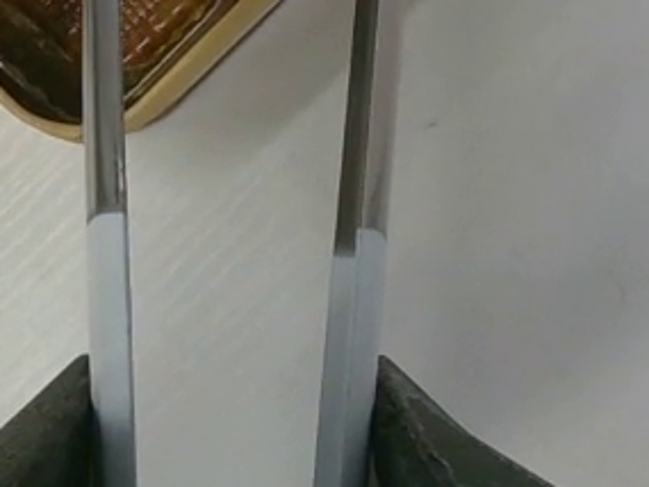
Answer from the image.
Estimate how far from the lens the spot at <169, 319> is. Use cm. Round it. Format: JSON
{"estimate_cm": 25}
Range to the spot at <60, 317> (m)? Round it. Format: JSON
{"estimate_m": 0.24}
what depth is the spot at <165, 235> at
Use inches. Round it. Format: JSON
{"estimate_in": 10}
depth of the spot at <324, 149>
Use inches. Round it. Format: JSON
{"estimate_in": 10}
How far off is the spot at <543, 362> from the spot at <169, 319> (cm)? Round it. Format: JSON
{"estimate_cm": 10}
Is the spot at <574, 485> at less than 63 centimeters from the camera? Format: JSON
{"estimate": true}
